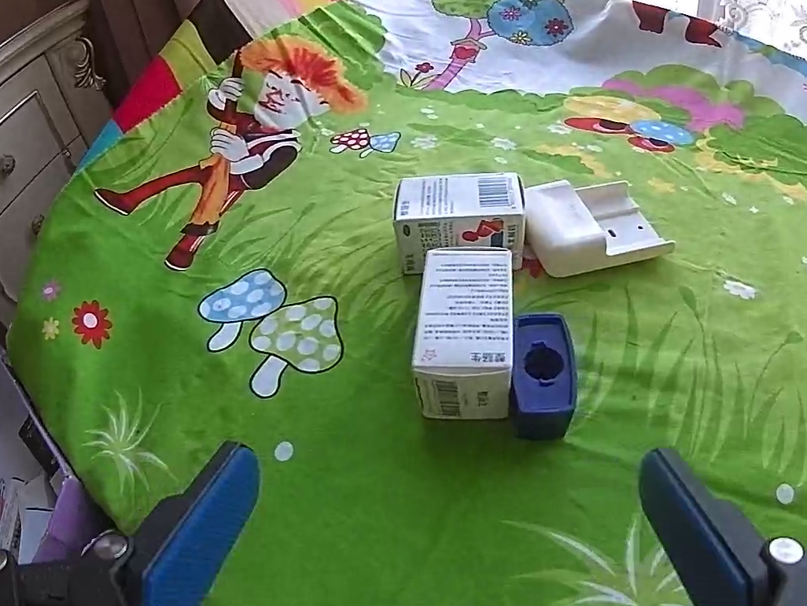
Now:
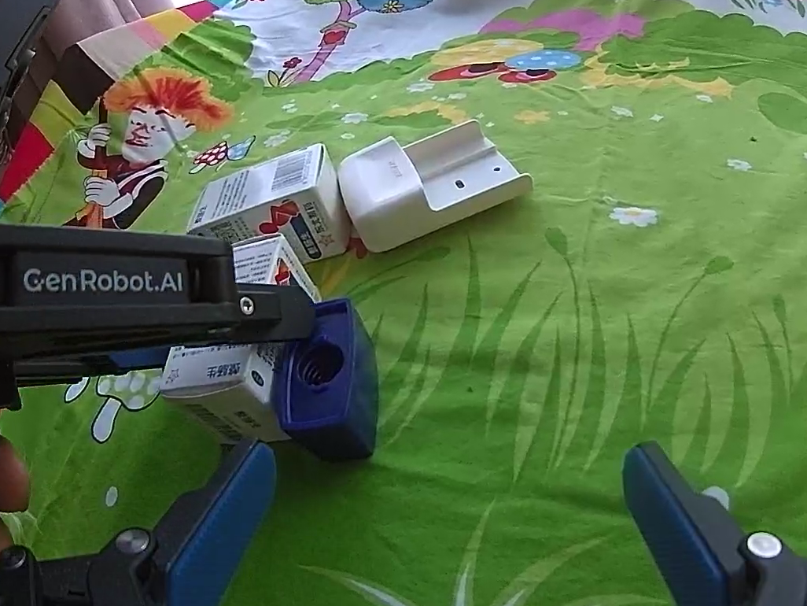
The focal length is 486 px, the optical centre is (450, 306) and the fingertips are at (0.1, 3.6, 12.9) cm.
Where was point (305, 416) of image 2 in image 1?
[534, 402]
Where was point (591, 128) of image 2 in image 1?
[707, 208]
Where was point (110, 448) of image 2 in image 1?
[277, 404]
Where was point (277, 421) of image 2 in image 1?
[507, 403]
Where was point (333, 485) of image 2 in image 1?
[530, 458]
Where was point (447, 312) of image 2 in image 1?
[613, 337]
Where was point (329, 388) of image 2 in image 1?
[555, 384]
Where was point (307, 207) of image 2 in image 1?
[510, 228]
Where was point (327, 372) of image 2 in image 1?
[550, 371]
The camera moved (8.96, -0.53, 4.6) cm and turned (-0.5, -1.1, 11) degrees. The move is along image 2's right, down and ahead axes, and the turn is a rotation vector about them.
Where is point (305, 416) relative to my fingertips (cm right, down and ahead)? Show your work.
In image 1: (534, 402)
Lens distortion: small
Corrected for the turn = (534, 402) rotated by (0.5, 1.1, -11) degrees = (560, 379)
Shift in x = 560 - 305 = 255 px
Pixels from centre = 560 - 450 = 110 px
Depth = (focal length * move right - pixels from centre * move ahead) / shift = (486 * 8.96 - 110 * 4.6) / 255 = (4354.56 - 506) / 255 = 3848.56 / 255 = 15.1 cm
Right of the camera ≈ -4.7 cm
Down from the camera ≈ 3.6 cm
From the fingertips = (right, down, depth) - fingertips = (-4.7, 3.6, 15.1) - (0.1, 3.6, 12.9) = (-4.8, 0.0, 2.2) cm
Would closing now pinch that exact spot? no
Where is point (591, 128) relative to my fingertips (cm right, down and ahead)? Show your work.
In image 1: (707, 208)
Lens distortion: too large to triangulate
Depth by eye ≈ 24.9 cm
Right of the camera ≈ 7.9 cm
Down from the camera ≈ -9.9 cm
From the fingertips = (right, down, depth) - fingertips = (7.9, -9.9, 24.9) - (0.1, 3.6, 12.9) = (7.8, -13.5, 12.0) cm
Would closing now pinch that exact spot? no
